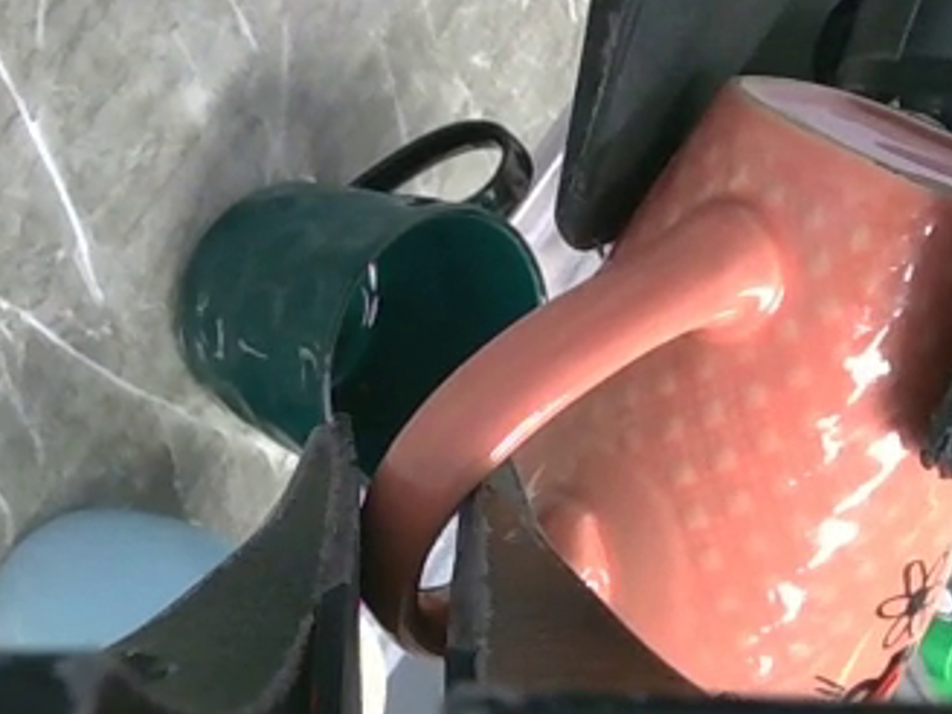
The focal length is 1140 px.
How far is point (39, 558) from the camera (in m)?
0.328
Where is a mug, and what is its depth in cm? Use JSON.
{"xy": [329, 297], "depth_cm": 30.3}
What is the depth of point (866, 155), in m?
0.127
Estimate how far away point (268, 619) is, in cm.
8.6
